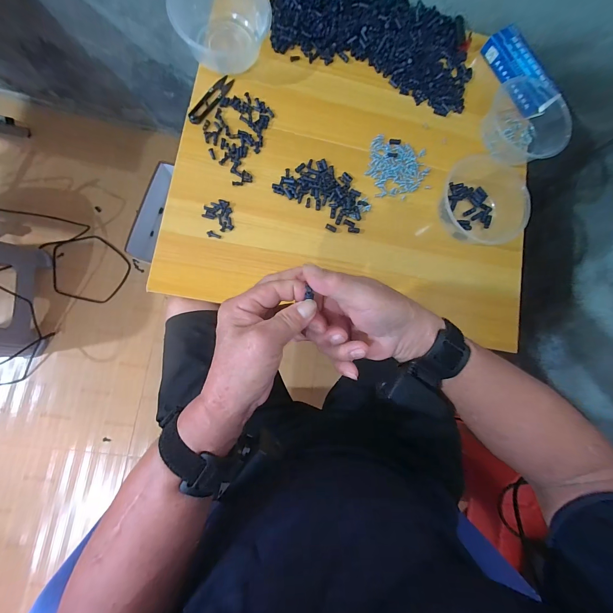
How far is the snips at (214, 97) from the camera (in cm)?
46.0
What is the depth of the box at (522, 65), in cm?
51.4
